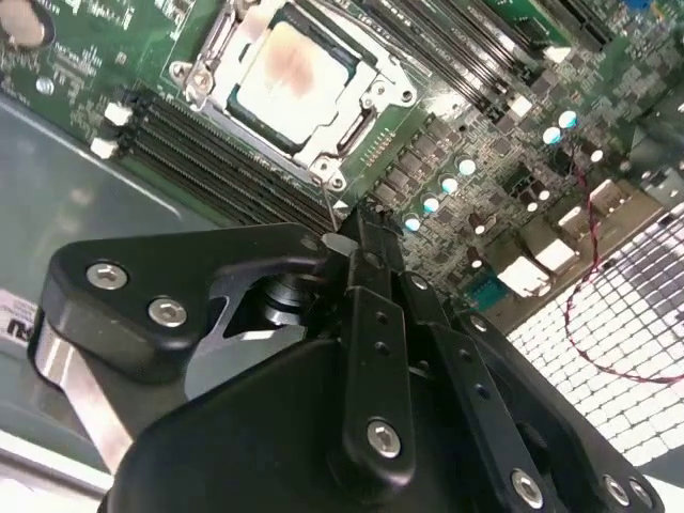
The range from the camera to pixel <508, 452> is 7.0 centimetres.
The offset in depth of pixel <345, 39> relative to pixel <358, 425> is 12.4 centimetres.
The actual distance between pixel <358, 425> and pixel <180, 392> is close to 3.0 centimetres.
Measured point to point, pixel <357, 17> and pixel <152, 313> are 16.5 centimetres apart.
In this image, the depth of pixel <205, 115> is roughly 21.0 centimetres.
The distance from pixel <508, 452> to pixel <205, 115> is 19.7 centimetres.
As for pixel <152, 313> and pixel <357, 17>, the farther away is pixel <357, 17>.
From the lens, pixel <180, 392> is about 7.0 centimetres away.
